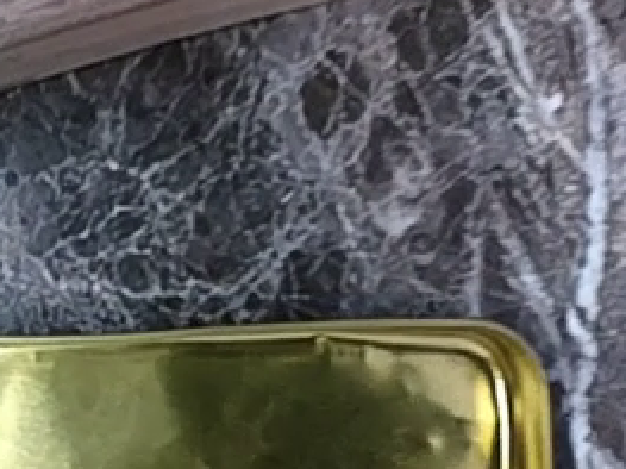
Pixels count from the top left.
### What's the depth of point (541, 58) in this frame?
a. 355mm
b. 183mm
b.

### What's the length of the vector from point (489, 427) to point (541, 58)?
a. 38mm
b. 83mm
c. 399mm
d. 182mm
b.

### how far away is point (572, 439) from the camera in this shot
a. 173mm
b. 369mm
a.

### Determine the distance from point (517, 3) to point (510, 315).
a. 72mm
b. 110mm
a.

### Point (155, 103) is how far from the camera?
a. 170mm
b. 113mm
a.

